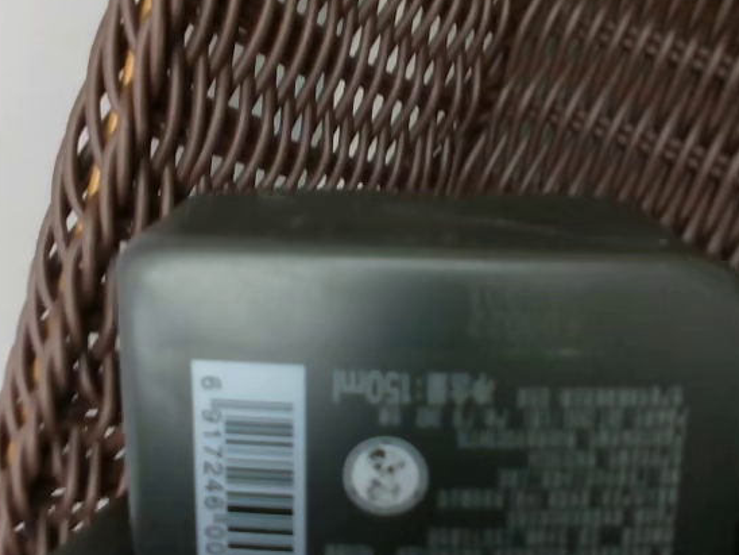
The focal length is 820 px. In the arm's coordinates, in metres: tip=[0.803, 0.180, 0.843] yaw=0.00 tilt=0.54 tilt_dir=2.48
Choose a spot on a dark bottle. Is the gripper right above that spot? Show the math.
Dark bottle: pixel (430, 419)
Where the gripper would land: (418, 487)
Offset right in the picture ≈ 0.019 m
Offset up in the picture ≈ 0.021 m
Picture right, in the arm's axes = (cos(yaw), sin(yaw)) = (cos(0.00), sin(0.00)) = (1.000, 0.000)
Picture up, in the arm's axes = (-sin(yaw), cos(yaw)) = (0.000, 1.000)
Move = offset right * picture right + offset up * picture up = 0.019 * (1.000, 0.000) + 0.021 * (0.000, 1.000) = (0.019, 0.021) m
Target = tip + move = (0.803, 0.180) + (0.019, 0.021) = (0.822, 0.201) m
Distance to move = sqrt(0.019^2 + 0.021^2) = 0.028 m
Lined up (within 0.02 m)? 0.028 >= 0.02, so no
